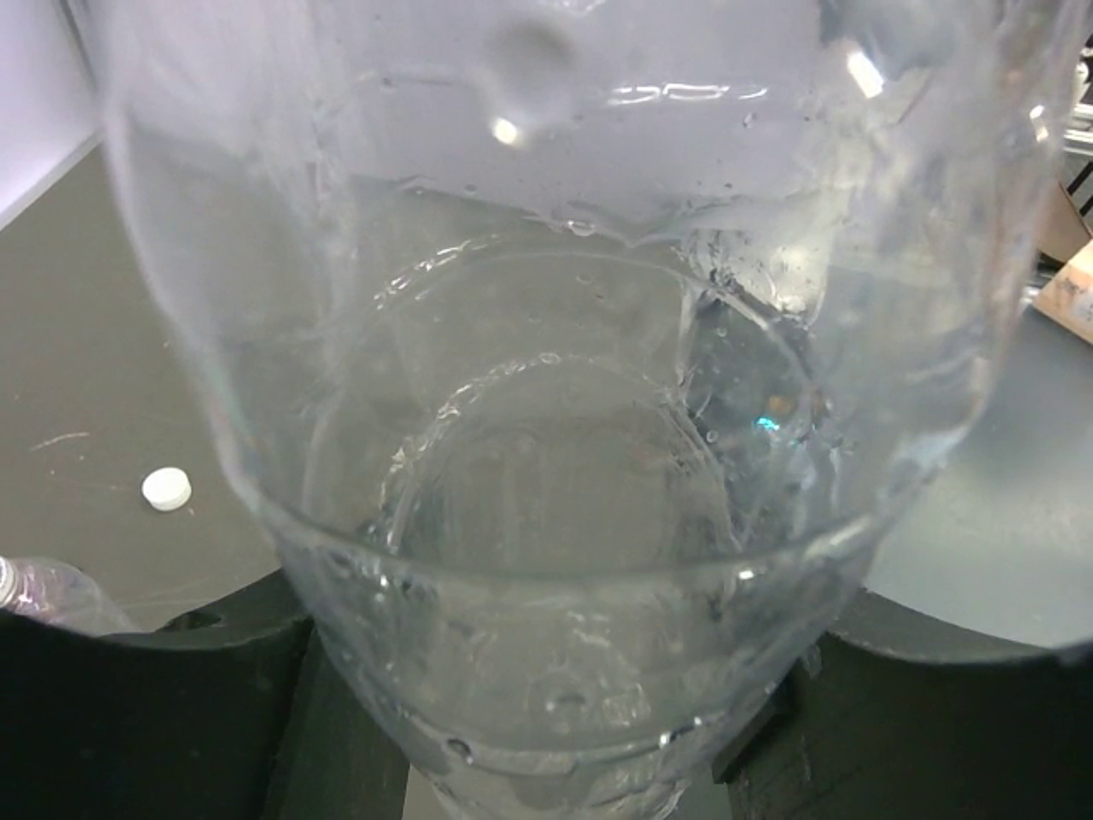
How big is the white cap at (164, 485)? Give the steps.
True size ≈ 3.6 cm
Edge pixels: (151, 473), (183, 504)
Size in the image = √((183 - 151)² + (504 - 473)²) = 45 px
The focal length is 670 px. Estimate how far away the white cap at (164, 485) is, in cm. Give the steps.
Depth = focal length × true size / size in the image = 670 × 3.6 / 45 = 53.6 cm
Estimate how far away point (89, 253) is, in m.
0.673
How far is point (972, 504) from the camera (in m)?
0.607
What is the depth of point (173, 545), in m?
0.492
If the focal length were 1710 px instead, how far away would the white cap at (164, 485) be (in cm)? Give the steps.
Depth = focal length × true size / size in the image = 1710 × 3.6 / 45 = 136.8 cm
